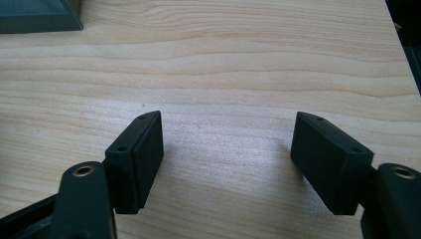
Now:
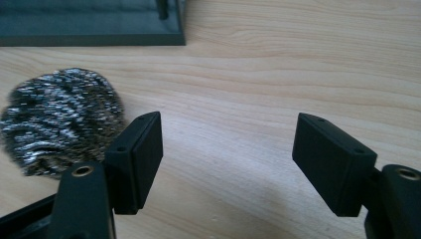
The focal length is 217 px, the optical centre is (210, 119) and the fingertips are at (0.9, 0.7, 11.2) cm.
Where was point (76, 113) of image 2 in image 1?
out of view
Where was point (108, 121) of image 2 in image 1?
out of view
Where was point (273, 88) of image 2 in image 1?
[194, 78]
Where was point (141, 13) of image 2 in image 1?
out of view
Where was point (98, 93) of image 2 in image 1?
out of view
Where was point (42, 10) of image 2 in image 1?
out of view
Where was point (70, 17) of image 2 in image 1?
out of view
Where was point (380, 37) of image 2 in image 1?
[314, 8]
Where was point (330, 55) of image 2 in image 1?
[261, 32]
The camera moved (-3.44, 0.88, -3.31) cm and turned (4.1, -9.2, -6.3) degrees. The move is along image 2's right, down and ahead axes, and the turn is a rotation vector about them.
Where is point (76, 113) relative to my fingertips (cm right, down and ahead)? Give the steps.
In image 1: out of view, so can't triangulate
Depth by eye ≈ 10.6 cm
Right of the camera = (x - centre x) · depth / focal length = (76 - 210) · 10.6 / 217 = -6.5 cm
Down from the camera = (y - centre y) · depth / focal length = (113 - 119) · 10.6 / 217 = -0.3 cm
From the fingertips = (right, down, depth) - fingertips = (-6.5, -0.3, 10.6) - (0.9, 0.7, 11.2) = (-7.4, -1.0, -0.6) cm
Between the fingers? no
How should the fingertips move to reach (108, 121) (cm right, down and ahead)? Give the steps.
In image 1: out of view, so can't triangulate
Depth by eye ≈ 11.9 cm
Right of the camera = (x - centre x) · depth / focal length = (108 - 210) · 11.9 / 217 = -5.6 cm
Down from the camera = (y - centre y) · depth / focal length = (121 - 119) · 11.9 / 217 = 0.1 cm
From the fingertips = (right, down, depth) - fingertips = (-5.6, 0.1, 11.9) - (0.9, 0.7, 11.2) = (-6.5, -0.6, 0.7) cm
Between the fingers? no
